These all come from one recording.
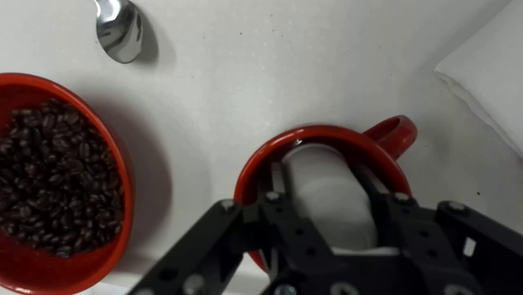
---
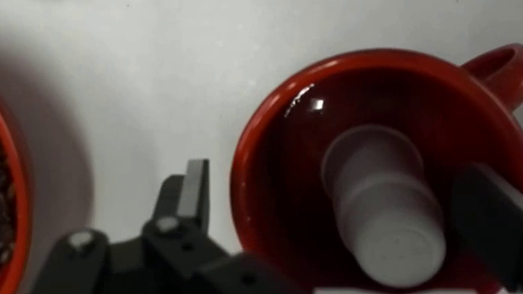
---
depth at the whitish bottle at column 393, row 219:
14.9 cm
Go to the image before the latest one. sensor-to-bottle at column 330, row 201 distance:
12.7 cm
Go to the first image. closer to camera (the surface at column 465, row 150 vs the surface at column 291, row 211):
the surface at column 291, row 211
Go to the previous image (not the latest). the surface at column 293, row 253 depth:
8.9 cm
